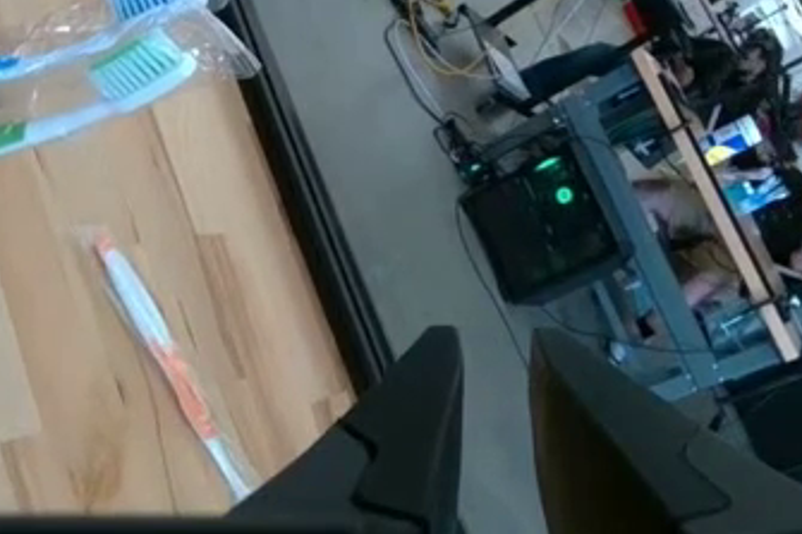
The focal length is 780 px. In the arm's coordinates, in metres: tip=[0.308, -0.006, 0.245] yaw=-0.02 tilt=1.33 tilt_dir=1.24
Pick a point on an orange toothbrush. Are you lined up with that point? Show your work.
Orange toothbrush: at (166, 362)
Where the gripper would land if lowered vertically: below the picture
Gap right in the picture ≈ 0.096 m
Gap up in the picture ≈ 0.180 m
Picture right, in the arm's axes = (cos(yaw), sin(yaw)) = (cos(-0.02), sin(-0.02)) = (1.000, -0.020)
Picture up, in the arm's axes = (-sin(yaw), cos(yaw)) = (0.020, 1.000)
Move = gap right · picture right + gap up · picture up = 0.096 · (1.000, -0.020) + 0.180 · (0.020, 1.000) = (0.100, 0.178) m
New position = tip + move = (0.308, -0.006) + (0.100, 0.178) = (0.408, 0.172) m
Distance to move = √(0.100² + 0.178²) = 0.204 m
Lined up (within 0.02 m)? 0.204 ≥ 0.02, so no
